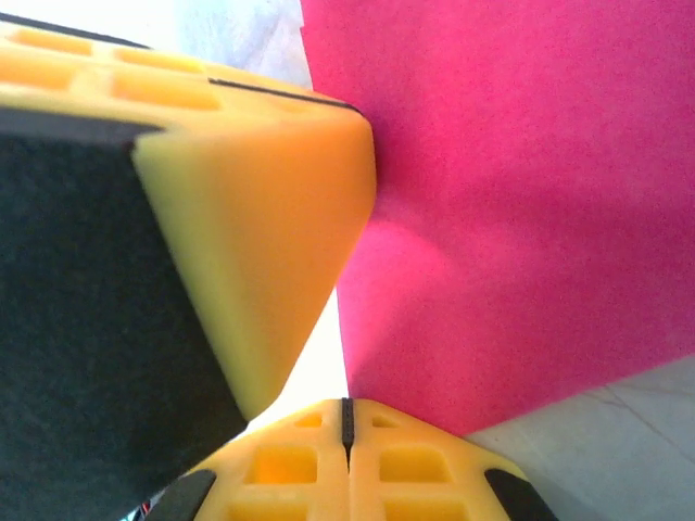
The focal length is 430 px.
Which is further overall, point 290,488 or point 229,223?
point 290,488

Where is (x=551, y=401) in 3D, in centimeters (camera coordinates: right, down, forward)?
(2.8, 1.9, 5.8)

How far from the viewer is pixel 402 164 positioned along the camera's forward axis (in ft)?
0.206

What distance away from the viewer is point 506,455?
0.067 meters

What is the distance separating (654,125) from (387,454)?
58 mm

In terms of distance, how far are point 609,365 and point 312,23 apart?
0.065m

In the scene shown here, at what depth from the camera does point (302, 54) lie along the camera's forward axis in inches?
2.86

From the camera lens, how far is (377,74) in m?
0.062

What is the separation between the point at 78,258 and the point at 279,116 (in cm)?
2.4

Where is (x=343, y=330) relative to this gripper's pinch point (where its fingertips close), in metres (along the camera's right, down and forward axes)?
(-0.001, -0.021, -0.006)

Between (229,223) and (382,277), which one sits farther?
(382,277)

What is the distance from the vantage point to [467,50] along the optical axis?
2.01 inches

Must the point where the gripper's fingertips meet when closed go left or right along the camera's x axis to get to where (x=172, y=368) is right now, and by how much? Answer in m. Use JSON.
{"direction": "left", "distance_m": 0.018}

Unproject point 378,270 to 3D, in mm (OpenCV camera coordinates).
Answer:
(6, 2, 75)

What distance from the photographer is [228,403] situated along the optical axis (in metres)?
0.046

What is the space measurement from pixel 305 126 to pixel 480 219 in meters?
0.026

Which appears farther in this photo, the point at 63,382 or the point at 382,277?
the point at 382,277

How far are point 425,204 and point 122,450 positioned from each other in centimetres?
4.8

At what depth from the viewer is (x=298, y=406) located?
11.6 centimetres

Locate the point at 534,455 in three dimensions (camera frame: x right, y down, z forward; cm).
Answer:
(2.9, 2.9, 6.3)

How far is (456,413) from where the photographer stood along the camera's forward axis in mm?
71

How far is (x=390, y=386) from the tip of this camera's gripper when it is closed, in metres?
0.017

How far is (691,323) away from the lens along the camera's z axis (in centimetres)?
4.3
